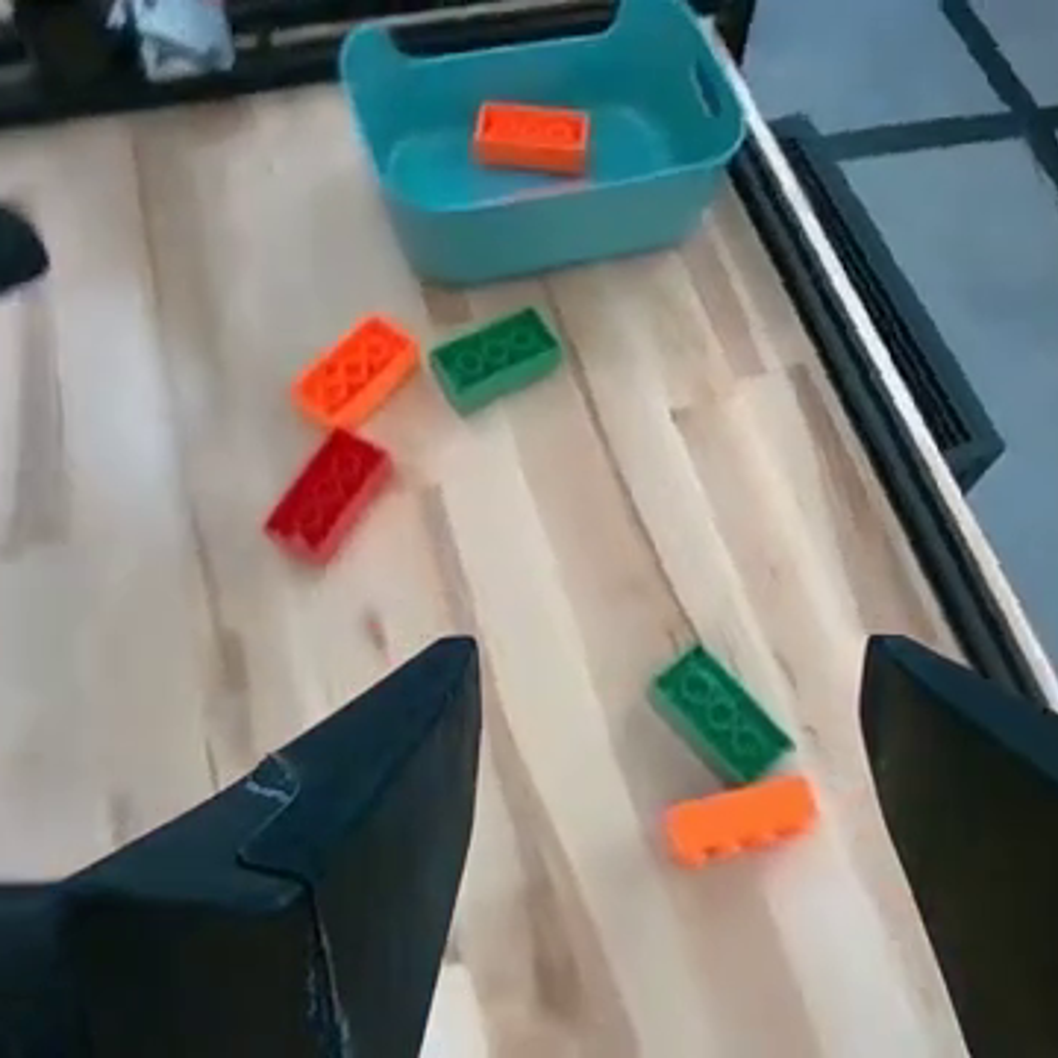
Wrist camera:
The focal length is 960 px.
To set a cup at the far right of the pair in the image, next to which object should it go, the orange block near (533,136) or the red block near (345,474)?
Answer:
the orange block
In the camera's view, should the gripper head left or right to get from the orange block near (533,136) to the green block near (709,709)?
Answer:
right
In a y-up frame laid over the photo, is the y component of the offset vector from the red block near (345,474) toward the green block near (709,709) negative or positive?
Answer:
negative
For someone standing across from the camera and looking straight back at it, is the red block near (345,474) to the right or left of the green block near (709,709)?
Answer:
right
